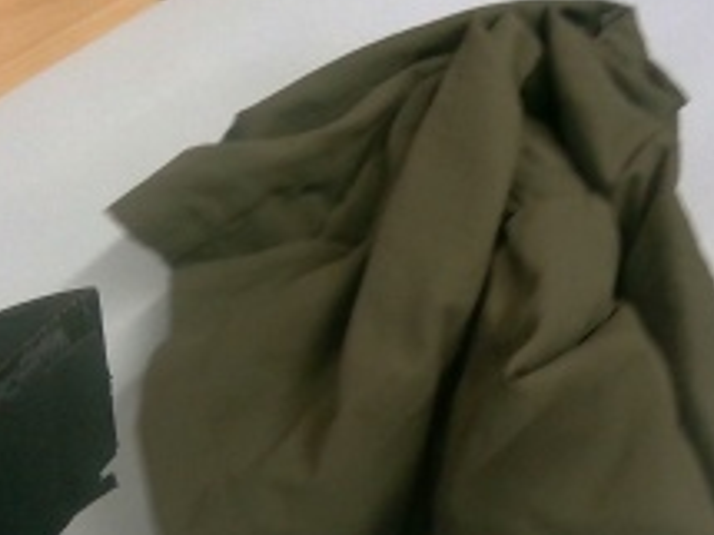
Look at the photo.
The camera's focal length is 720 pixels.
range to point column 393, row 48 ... 25.4 cm
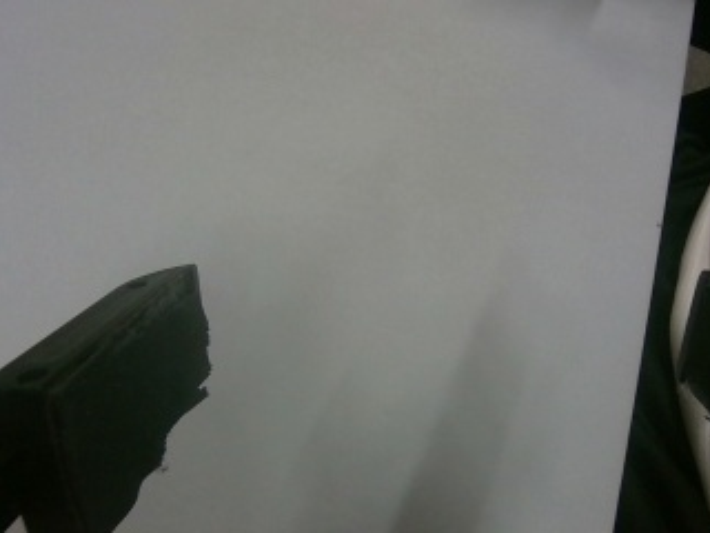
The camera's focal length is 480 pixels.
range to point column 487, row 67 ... 23.6 cm
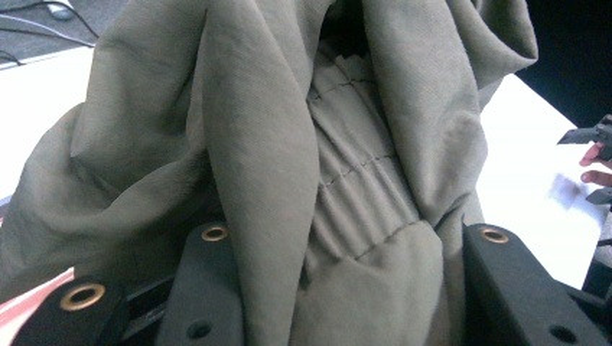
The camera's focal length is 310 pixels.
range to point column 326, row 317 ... 6.1 cm
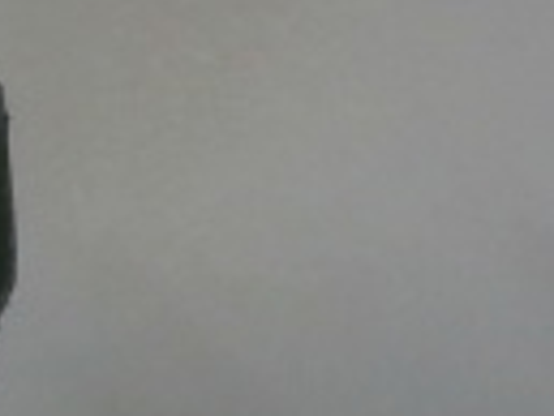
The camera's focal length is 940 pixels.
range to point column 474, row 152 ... 20.6 cm
